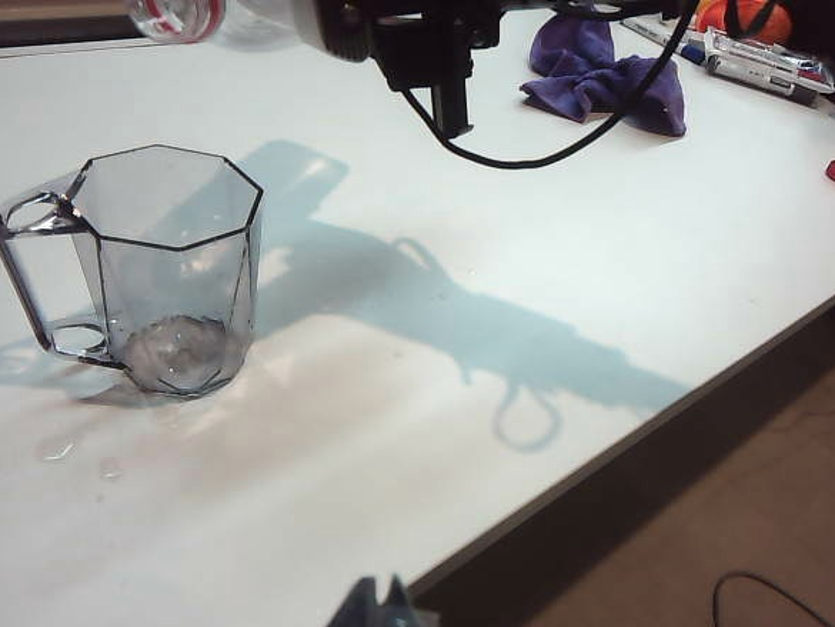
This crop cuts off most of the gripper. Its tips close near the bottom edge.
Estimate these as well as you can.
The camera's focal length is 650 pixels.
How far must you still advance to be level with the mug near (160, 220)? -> ~24.8 cm.
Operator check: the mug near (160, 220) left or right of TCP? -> Left.
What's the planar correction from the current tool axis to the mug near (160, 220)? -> 13.4 cm to the left, 2.4 cm down.
